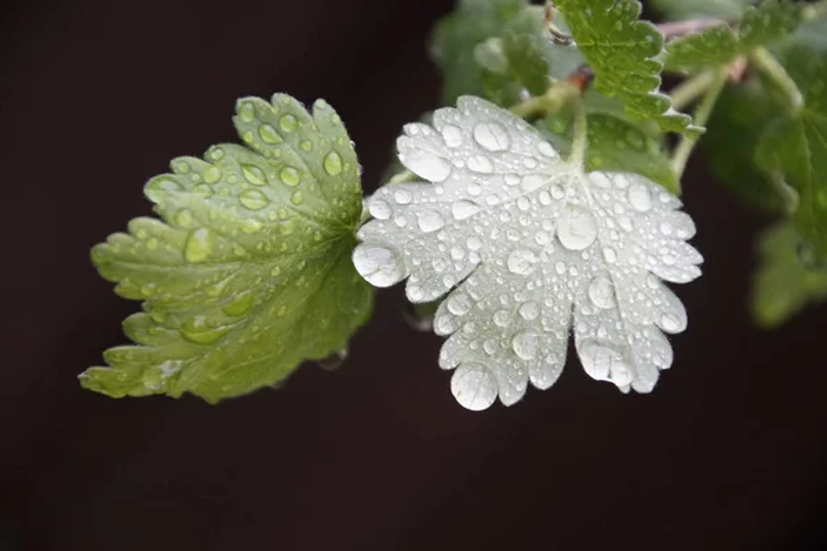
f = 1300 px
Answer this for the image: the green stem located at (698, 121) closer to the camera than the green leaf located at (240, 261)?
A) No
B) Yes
A) No

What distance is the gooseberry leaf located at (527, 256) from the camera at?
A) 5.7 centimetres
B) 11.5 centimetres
B) 11.5 centimetres

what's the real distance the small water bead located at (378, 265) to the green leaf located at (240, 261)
1.2 centimetres

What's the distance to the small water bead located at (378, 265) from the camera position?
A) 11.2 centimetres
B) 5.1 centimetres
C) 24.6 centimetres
A) 11.2 centimetres

